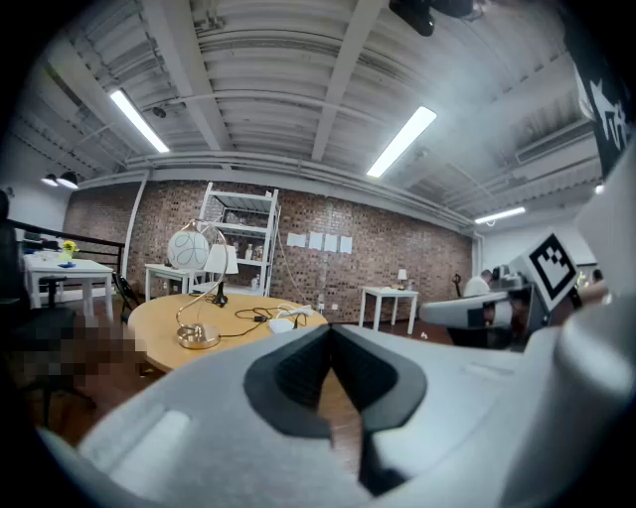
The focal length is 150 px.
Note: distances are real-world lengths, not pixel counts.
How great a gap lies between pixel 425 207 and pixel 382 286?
1768 millimetres

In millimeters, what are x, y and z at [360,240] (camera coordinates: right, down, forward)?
(660, -201, 2497)

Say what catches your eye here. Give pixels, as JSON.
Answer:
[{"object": "table", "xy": [161, 319]}]

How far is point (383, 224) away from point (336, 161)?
4.562 ft

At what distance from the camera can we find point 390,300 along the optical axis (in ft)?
8.372

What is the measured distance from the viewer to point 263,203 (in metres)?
1.854

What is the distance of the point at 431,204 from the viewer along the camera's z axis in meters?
2.411

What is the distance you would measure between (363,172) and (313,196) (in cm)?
95.1

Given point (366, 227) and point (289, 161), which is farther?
point (366, 227)

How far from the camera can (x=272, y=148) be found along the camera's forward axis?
202.1cm

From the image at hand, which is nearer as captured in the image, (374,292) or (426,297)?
(374,292)

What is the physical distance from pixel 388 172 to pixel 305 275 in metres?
2.255

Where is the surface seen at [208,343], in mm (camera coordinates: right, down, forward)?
(-329, 267, 330)

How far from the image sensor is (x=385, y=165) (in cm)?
158.6

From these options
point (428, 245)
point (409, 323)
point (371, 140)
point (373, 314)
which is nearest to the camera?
point (371, 140)

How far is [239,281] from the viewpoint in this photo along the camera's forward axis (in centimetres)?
204.1

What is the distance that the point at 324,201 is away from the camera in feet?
7.914

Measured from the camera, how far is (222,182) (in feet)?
6.811
